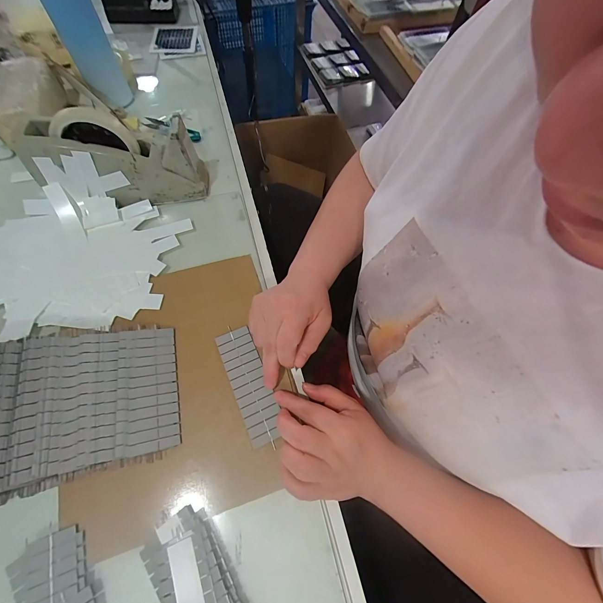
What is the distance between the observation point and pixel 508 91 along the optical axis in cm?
20.0

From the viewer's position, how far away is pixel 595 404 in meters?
0.172

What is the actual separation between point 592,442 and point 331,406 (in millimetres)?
196

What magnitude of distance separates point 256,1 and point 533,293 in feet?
5.392

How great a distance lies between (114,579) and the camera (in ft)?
0.851

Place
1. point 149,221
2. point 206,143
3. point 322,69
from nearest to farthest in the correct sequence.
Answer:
point 149,221 < point 206,143 < point 322,69

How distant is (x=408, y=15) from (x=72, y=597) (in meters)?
1.358

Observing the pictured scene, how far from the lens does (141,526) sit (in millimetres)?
271

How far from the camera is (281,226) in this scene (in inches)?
21.48

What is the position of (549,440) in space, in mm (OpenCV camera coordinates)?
(157, 88, 194)

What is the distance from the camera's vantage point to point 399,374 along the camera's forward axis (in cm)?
29.4

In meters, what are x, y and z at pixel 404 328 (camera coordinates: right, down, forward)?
(0.096, 0.025, 0.282)

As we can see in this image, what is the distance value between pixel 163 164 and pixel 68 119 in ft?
0.353

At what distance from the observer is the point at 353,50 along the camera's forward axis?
1.265m

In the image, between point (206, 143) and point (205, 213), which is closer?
point (205, 213)

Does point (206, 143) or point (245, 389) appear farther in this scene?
point (206, 143)

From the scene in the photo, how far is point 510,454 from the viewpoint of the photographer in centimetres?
21.6

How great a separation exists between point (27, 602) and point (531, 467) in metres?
0.404

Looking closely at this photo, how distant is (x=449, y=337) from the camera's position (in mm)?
246

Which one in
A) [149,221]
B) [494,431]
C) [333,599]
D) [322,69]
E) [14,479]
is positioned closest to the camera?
[494,431]

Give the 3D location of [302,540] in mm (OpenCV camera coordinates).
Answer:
(0, 245, 312)

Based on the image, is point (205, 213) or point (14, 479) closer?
point (14, 479)

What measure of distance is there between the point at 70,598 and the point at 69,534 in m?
0.045
